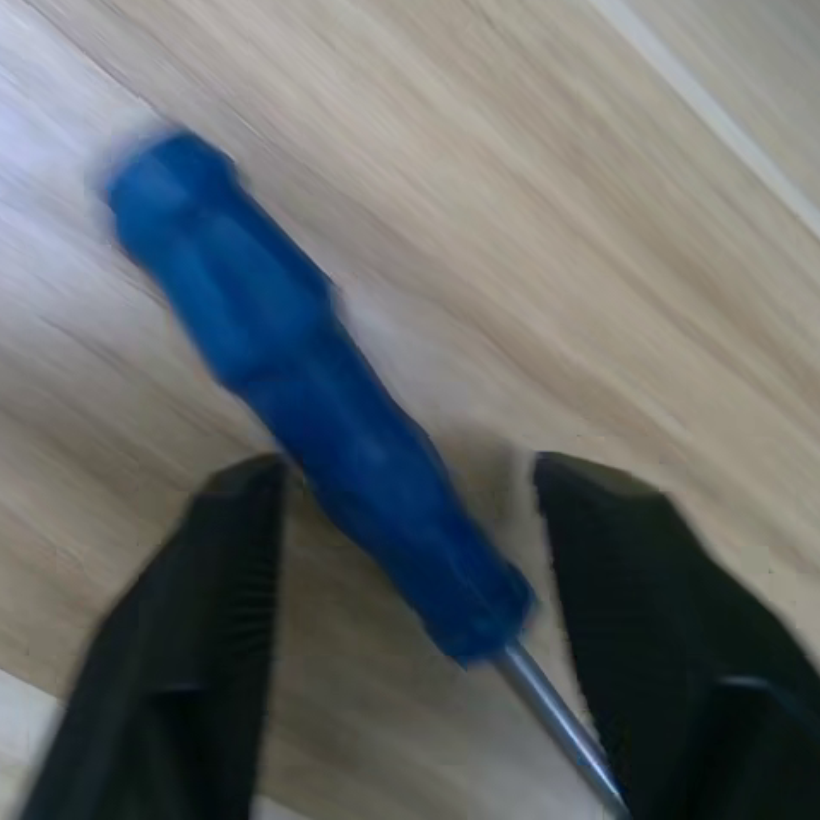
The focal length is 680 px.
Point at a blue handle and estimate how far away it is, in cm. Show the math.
Location: (249, 297)
Endpoints: (146, 151), (499, 648)
Span in pixels = √((499 − 146)² + (648 − 151)²) = 610 px
Physical span ≈ 8.2 cm
Depth = focal length × physical span ÷ span in pixels = 680 × 8.2 ÷ 610 = 9.1 cm
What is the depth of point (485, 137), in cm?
11.5
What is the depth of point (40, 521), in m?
0.093
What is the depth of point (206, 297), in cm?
8.5
